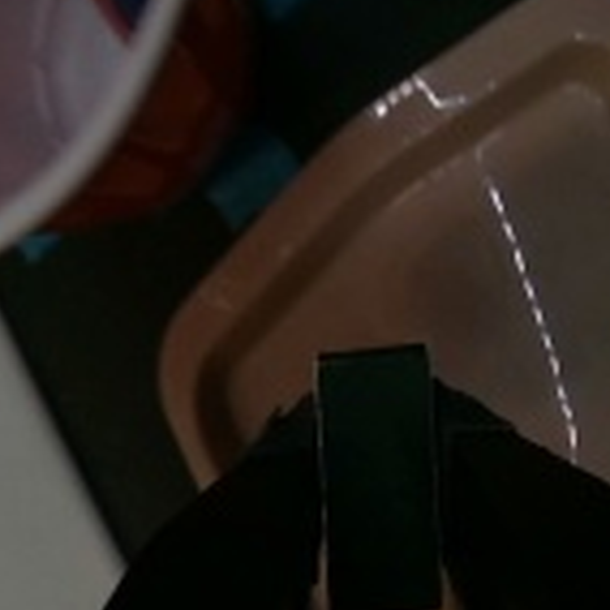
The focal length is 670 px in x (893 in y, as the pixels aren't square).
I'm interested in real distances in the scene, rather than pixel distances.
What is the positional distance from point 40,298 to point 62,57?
5.4 cm

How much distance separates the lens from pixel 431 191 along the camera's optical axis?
7.36 inches

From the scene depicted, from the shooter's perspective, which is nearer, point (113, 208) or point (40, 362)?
point (113, 208)

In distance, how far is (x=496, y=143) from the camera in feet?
0.604

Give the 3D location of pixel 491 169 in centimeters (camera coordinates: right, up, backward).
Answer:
(5.2, 2.8, -18.4)

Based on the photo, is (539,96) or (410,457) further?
(539,96)

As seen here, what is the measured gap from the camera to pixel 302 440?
115mm

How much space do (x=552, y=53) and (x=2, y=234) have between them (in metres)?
0.140

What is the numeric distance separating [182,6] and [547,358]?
0.129 meters

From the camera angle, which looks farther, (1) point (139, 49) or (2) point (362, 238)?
(2) point (362, 238)

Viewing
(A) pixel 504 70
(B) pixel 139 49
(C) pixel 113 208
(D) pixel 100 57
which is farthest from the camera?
(D) pixel 100 57

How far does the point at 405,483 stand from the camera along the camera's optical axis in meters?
0.108

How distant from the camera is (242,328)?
19.1 cm

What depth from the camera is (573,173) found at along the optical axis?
0.181 m

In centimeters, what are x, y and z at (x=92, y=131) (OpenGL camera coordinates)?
(-2.8, 1.7, -9.0)

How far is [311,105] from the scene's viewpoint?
0.640ft

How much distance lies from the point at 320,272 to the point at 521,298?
2.22 inches

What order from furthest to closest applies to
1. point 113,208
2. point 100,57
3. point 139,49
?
1. point 100,57
2. point 113,208
3. point 139,49

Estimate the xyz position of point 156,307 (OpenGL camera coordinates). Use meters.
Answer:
(-0.044, -0.001, -0.203)

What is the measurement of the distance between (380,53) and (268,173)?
0.041 meters

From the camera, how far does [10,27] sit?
185mm

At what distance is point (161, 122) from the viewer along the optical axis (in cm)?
13.1

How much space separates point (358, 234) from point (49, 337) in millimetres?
98
